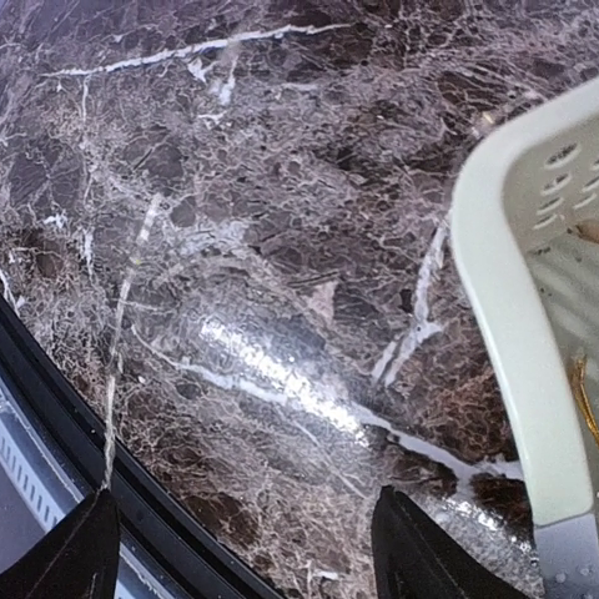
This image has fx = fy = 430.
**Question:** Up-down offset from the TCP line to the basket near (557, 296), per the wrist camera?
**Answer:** 39 millimeters up.

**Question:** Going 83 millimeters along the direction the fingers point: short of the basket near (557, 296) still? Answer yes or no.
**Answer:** No.

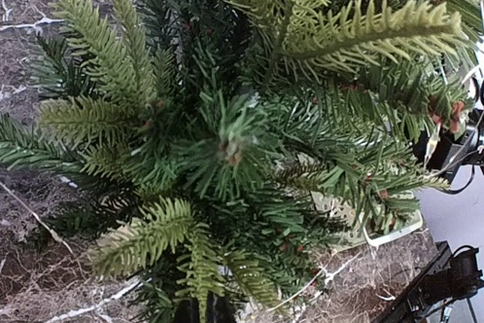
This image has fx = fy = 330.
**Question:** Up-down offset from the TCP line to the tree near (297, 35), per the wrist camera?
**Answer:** 75 millimeters up.

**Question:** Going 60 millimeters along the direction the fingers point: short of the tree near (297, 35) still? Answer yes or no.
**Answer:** No.

